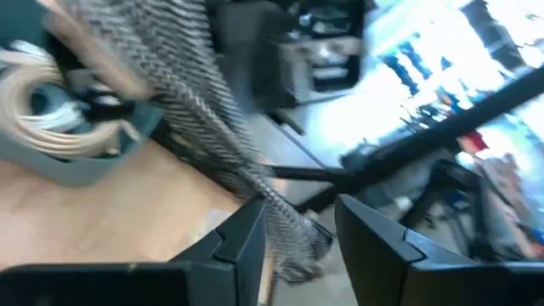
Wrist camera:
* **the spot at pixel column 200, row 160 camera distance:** 57 cm
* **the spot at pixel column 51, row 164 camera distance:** 35 cm
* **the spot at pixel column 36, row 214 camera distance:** 36 cm
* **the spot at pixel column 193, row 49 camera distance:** 13 cm
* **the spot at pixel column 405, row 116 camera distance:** 444 cm
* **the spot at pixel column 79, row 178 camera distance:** 39 cm
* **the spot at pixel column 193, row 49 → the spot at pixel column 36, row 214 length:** 38 cm
